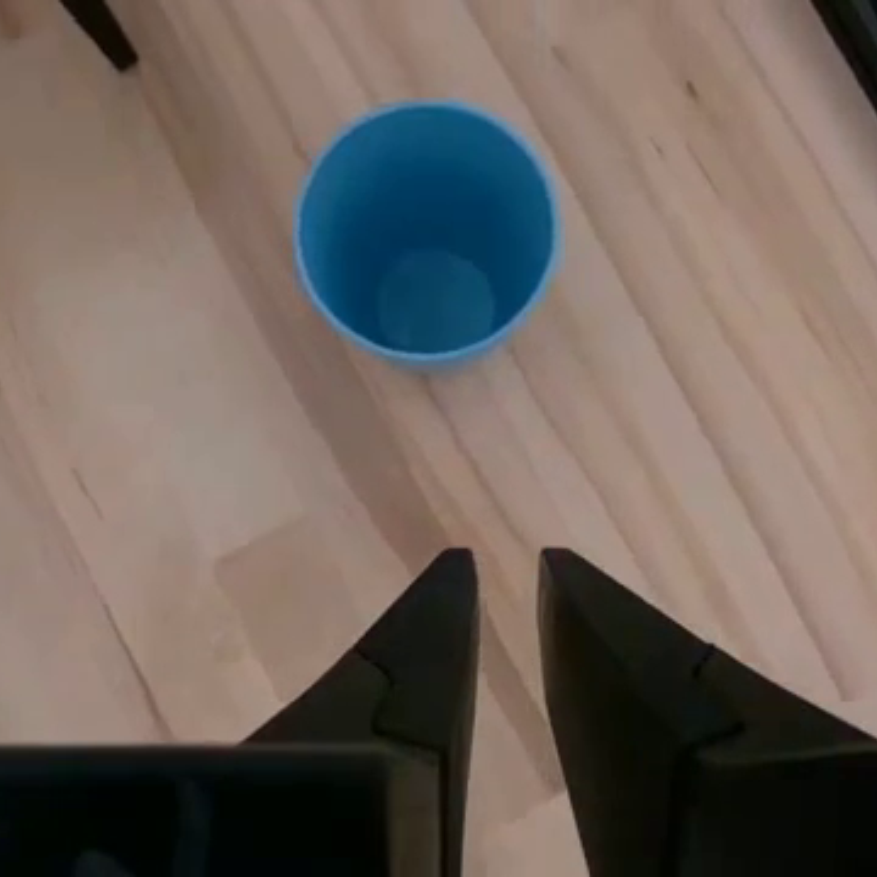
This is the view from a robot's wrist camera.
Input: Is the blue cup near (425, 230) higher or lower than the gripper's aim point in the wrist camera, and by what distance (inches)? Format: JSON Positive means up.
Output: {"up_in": 0.9}
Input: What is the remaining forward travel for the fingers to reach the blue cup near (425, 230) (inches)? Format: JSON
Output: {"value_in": 9.2}
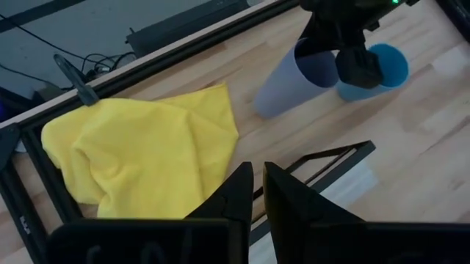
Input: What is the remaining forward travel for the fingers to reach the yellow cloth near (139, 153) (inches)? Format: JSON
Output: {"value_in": 10.2}
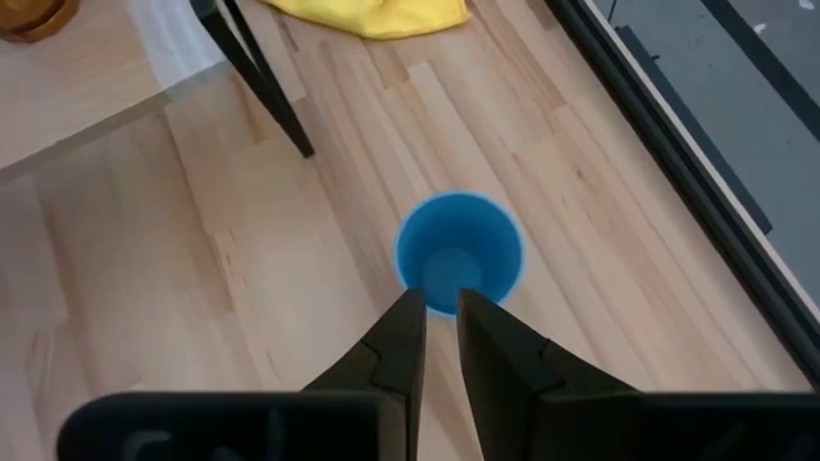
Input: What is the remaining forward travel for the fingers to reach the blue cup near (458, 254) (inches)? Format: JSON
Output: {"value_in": 9.1}
